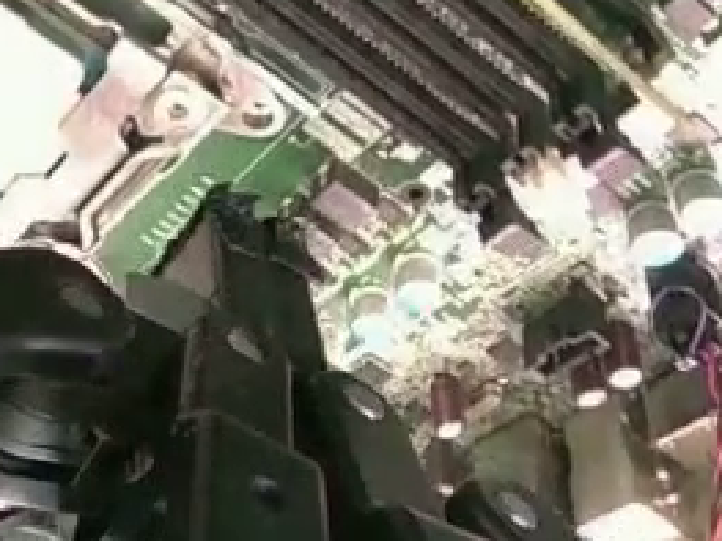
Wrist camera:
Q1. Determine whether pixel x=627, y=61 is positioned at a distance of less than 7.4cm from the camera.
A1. No.

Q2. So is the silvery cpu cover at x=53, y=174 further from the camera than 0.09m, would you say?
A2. Yes.

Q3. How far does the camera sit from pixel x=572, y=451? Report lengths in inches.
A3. 9.1in.

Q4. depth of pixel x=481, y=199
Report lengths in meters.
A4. 0.181m.

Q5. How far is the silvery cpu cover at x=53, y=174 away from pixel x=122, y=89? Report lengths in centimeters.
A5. 2.3cm.

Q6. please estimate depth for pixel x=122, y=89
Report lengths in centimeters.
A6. 17.8cm.

